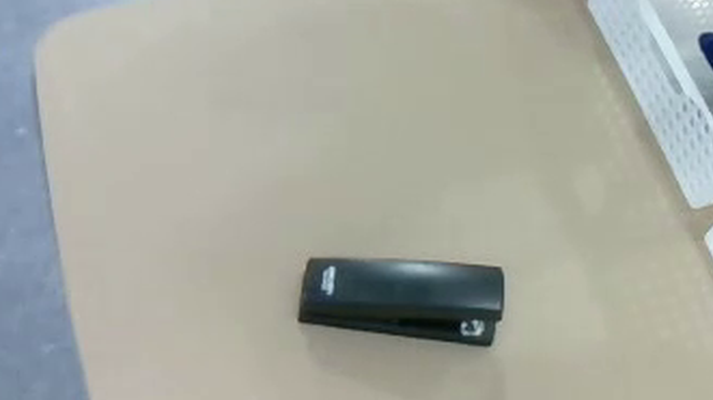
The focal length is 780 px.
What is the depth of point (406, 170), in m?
0.52
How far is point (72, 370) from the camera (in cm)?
123.4
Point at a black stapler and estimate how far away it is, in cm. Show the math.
Pixel: (410, 300)
Edges: (302, 285), (503, 308)
Span in pixels = sqrt((503 - 302)^2 + (308 - 285)^2) = 202 px
Real span: about 11.3 cm
Depth = focal length * real span / span in pixels = 780 * 11.3 / 202 = 43.6 cm
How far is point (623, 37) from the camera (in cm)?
57.2
